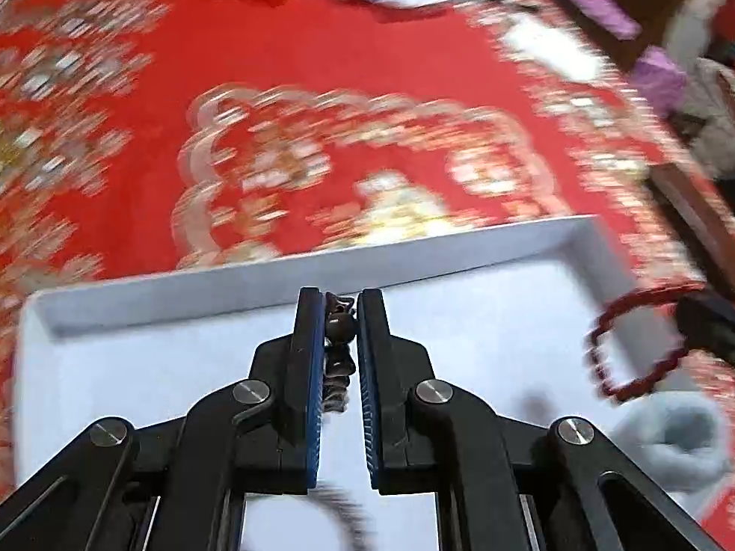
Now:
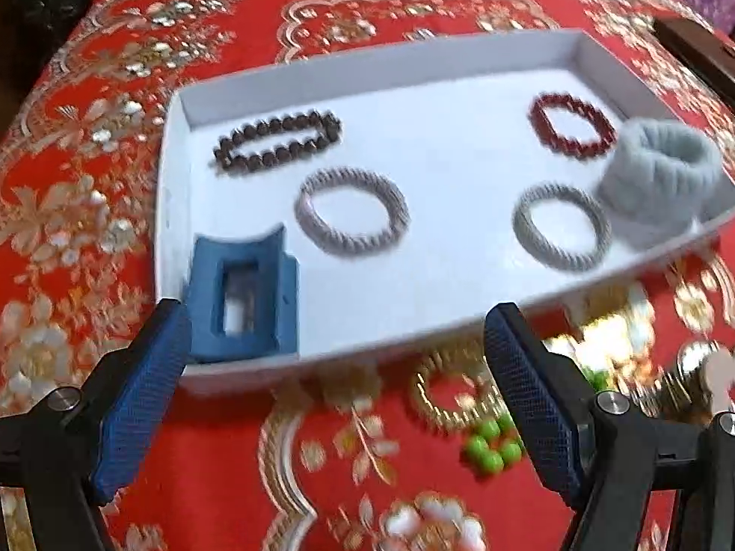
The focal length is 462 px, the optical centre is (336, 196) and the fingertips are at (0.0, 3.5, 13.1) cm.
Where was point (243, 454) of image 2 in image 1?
out of view
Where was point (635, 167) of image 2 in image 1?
[652, 469]
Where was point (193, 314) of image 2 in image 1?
out of view
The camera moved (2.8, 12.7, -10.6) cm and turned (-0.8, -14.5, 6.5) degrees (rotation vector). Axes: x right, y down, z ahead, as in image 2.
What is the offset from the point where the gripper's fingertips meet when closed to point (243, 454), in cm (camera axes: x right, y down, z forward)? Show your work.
Same point in image 1: out of view, so can't triangulate
Depth by eye ≈ 17.7 cm
Right of the camera ≈ -4.1 cm
Down from the camera ≈ 11.3 cm
Offset = (right, down, depth) − fingertips = (-4.1, 11.3, 17.7) − (0.0, 3.5, 13.1) = (-4.1, 7.8, 4.6) cm
If I closed now, would that point be between the fingertips? no
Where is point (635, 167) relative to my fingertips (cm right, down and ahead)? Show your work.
Same point in image 1: (652, 469)
Lens distortion: too large to triangulate
Depth by eye ≈ 22.3 cm
Right of the camera ≈ 17.1 cm
Down from the camera ≈ -1.6 cm
Offset = (right, down, depth) − fingertips = (17.1, -1.6, 22.3) − (0.0, 3.5, 13.1) = (17.1, -5.1, 9.2) cm
If I closed now, would that point be between the fingertips? no
